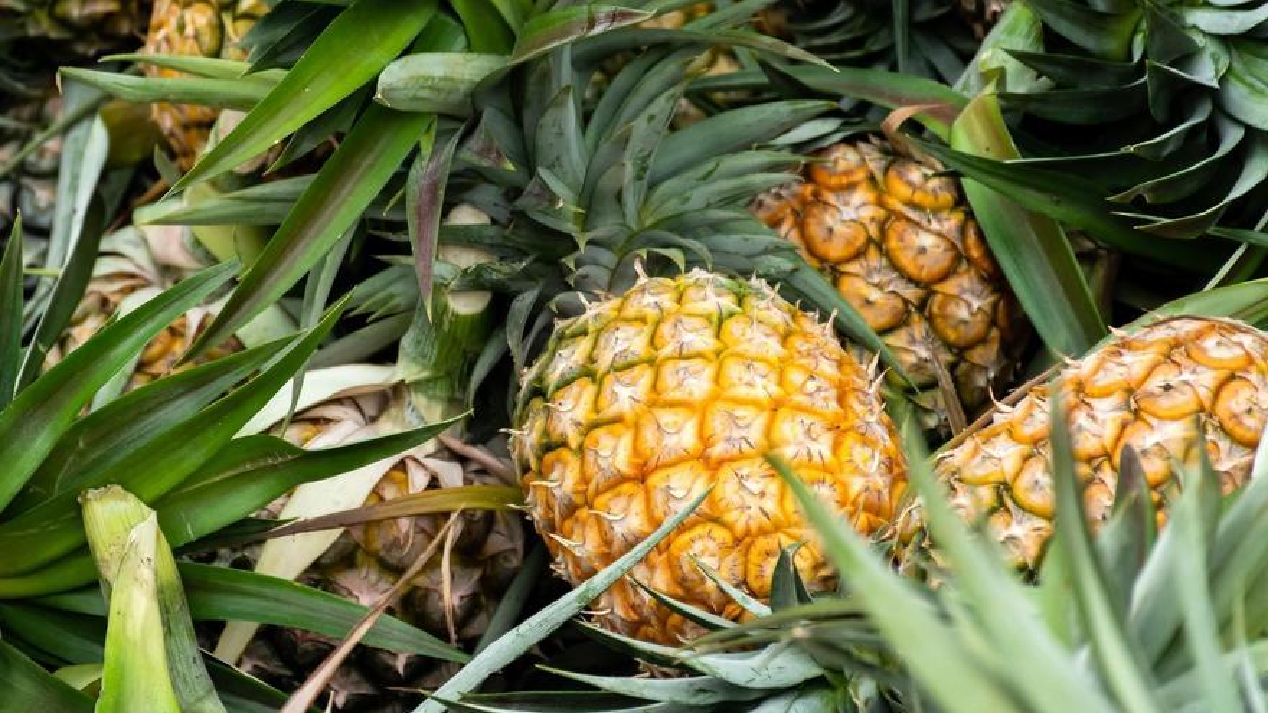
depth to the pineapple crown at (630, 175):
0.669m
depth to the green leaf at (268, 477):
0.621m
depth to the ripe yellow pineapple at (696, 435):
0.630m
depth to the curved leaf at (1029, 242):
0.702m
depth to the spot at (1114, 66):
0.675m
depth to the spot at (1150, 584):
0.460m
